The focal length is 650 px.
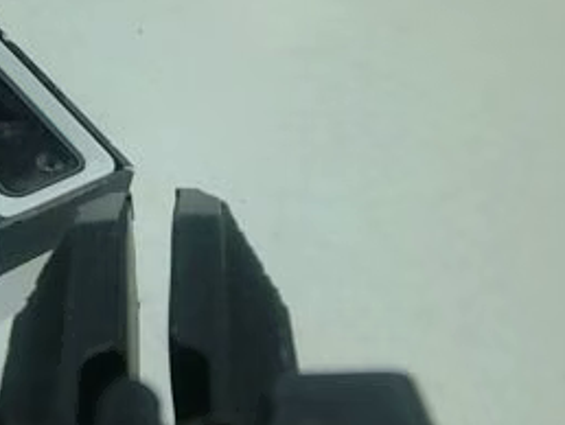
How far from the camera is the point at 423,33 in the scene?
346 millimetres

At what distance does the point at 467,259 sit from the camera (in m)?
0.246

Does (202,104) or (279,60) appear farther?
(279,60)

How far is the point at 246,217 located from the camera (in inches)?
8.69

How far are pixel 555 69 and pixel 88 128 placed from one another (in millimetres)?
264

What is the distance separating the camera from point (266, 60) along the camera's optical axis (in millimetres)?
286

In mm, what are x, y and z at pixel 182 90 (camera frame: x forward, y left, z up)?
(253, 39, 48)

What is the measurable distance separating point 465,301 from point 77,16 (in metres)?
0.184

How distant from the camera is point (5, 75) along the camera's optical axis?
19.3cm

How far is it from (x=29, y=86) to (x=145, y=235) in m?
0.060

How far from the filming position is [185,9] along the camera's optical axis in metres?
0.291

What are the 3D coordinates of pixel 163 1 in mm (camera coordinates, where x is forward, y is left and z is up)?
(290, 53, 95)

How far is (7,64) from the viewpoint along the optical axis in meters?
0.196

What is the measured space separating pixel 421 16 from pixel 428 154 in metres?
0.109

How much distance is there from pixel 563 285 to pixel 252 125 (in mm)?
124

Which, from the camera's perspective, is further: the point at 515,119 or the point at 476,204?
the point at 515,119

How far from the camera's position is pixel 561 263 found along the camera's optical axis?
0.263m

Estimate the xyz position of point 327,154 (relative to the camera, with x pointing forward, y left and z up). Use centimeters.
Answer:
(25.8, -1.6, 2.2)

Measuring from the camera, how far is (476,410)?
203 mm

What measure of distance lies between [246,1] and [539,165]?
0.147 m
